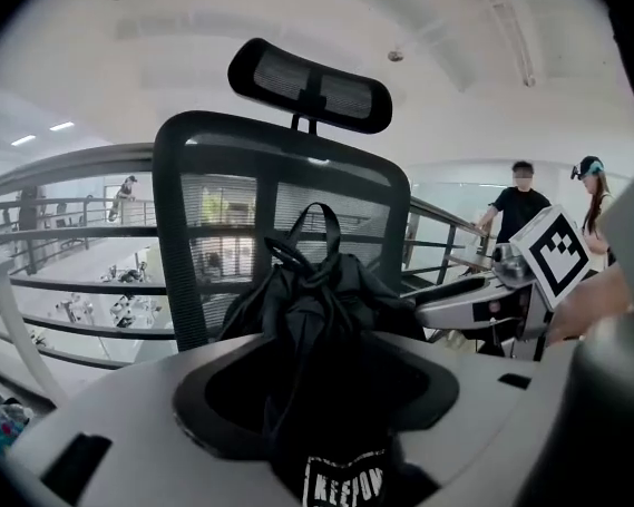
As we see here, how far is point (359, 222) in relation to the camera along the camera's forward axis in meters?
0.37

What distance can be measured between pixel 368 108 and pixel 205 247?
1.507 feet

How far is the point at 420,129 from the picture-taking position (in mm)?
2651

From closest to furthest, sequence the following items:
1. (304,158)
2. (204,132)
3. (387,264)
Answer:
(204,132)
(304,158)
(387,264)

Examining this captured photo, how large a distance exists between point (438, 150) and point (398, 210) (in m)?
3.56

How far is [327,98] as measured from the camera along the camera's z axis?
30.3cm

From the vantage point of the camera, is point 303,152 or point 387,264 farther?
point 387,264

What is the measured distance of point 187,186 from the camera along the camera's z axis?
0.739 feet

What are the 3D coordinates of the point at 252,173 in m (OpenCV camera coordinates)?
(-0.114, -0.141, 0.269)

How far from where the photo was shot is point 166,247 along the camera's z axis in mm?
223

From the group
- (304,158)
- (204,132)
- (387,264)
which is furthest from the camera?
(387,264)

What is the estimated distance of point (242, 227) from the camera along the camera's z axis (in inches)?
10.95

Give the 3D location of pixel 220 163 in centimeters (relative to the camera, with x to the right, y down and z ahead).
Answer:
(-16.5, -15.3, 24.2)

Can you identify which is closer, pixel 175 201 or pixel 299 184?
pixel 175 201

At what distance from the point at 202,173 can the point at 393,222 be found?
41.7 cm

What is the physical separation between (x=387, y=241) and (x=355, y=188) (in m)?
0.15

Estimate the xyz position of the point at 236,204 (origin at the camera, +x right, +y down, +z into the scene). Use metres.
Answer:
(-0.138, -0.084, 0.267)

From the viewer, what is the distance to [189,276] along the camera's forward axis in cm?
25.0

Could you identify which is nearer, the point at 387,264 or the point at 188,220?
the point at 188,220

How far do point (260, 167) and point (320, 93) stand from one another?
0.24 metres

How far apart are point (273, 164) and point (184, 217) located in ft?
0.59

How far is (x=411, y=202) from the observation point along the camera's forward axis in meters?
0.79

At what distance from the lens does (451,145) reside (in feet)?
7.42
